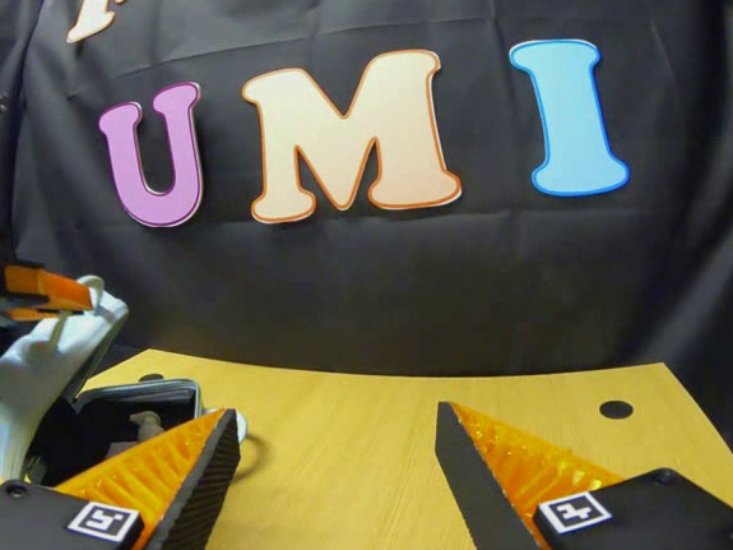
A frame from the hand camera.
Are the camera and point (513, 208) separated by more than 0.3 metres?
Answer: yes
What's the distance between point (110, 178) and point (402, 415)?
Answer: 0.856 metres
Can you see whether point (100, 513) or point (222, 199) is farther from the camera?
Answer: point (222, 199)
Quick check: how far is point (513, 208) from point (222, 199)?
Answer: 0.539 metres
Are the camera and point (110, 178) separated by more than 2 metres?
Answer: no
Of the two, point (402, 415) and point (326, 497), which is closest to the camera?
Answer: point (326, 497)
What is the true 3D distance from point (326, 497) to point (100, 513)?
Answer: 0.465 metres
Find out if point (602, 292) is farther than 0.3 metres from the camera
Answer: yes
